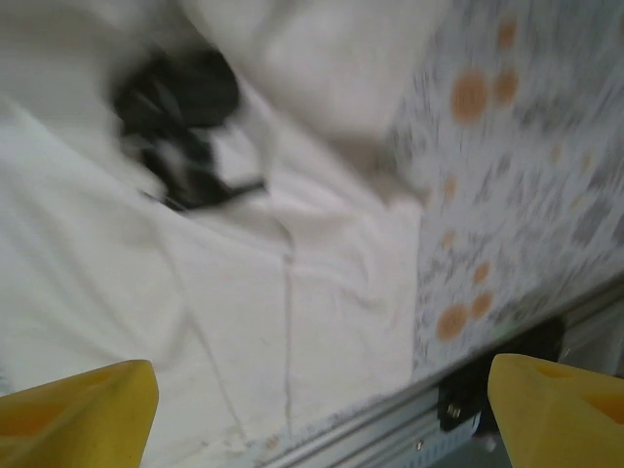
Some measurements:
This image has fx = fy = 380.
Question: State the lateral offset of the off-white shirt at (244, 292) with respect to the gripper tips.
Answer: left by 4.8 centimetres

Question: i need the depth for the off-white shirt at (244, 292)
Answer: 24.3 centimetres

